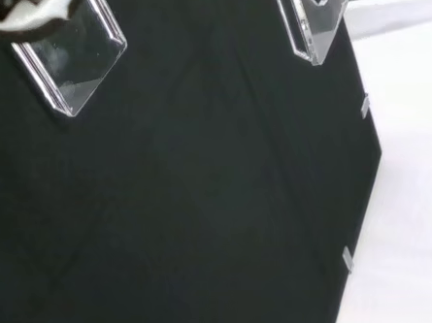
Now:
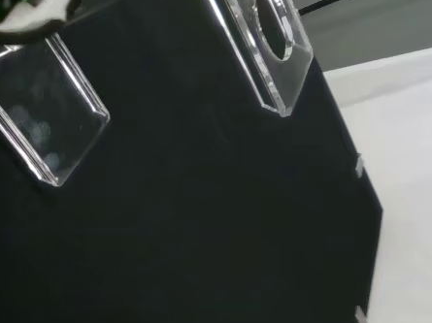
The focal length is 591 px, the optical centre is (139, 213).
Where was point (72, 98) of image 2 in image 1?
[90, 23]
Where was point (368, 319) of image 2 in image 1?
[354, 259]
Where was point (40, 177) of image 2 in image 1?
[54, 106]
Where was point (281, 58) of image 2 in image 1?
[318, 2]
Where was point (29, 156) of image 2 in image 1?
[45, 84]
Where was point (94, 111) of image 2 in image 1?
[111, 38]
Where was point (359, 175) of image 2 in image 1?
[364, 115]
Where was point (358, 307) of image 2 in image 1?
[346, 248]
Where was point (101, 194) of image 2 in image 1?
[114, 126]
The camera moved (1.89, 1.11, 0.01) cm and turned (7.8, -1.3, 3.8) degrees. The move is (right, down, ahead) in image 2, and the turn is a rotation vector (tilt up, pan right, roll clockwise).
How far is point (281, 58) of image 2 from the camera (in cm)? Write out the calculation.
In image 1: (318, 2)
Lens distortion: small
Without the rotation = (318, 2) rotated by (-7.8, 1.3, -3.8) degrees = (314, 77)
Parallax in x = 314 − 281 = 33 px
Pixels from centre = 314 − 139 = 175 px
Depth = (focal length × move right − pixels from centre × move ahead) / parallax = (591 × 1.89 − 175 × 0.01) / 33 = (1116.99 − 1.75) / 33 = 1115.24 / 33 = 33.8 cm
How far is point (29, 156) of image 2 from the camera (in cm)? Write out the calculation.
In image 1: (45, 84)
Lens distortion: small
Without the rotation = (45, 84) rotated by (-7.8, 1.3, -3.8) degrees = (55, 172)
Parallax in x = 55 − 29 = 26 px
Pixels from centre = 55 − 139 = -84 px
Depth = (focal length × move right − pixels from centre × move ahead) / parallax = (591 × 1.89 − (-84) × 0.01) / 26 = (1116.99 − (-0.84)) / 26 = 1117.83 / 26 = 43.0 cm
